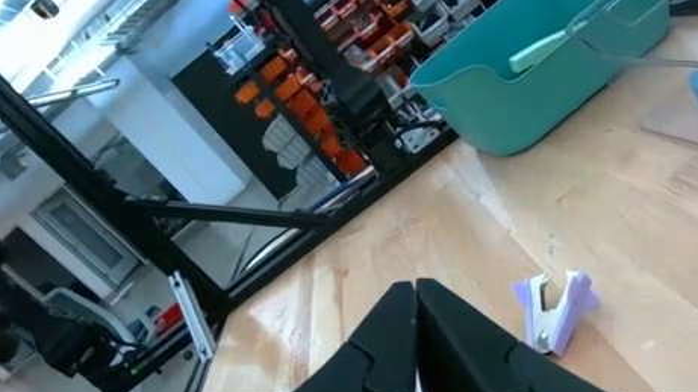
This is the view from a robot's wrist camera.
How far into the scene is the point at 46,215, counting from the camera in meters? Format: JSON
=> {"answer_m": 4.683}
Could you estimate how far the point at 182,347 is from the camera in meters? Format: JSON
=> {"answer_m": 0.815}
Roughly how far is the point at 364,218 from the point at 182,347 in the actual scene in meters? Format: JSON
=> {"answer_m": 0.382}
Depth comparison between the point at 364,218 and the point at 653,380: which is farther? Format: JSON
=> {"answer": "point at 364,218"}
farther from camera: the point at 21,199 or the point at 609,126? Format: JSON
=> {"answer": "point at 21,199"}
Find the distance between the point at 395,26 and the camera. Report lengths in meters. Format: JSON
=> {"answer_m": 2.315}
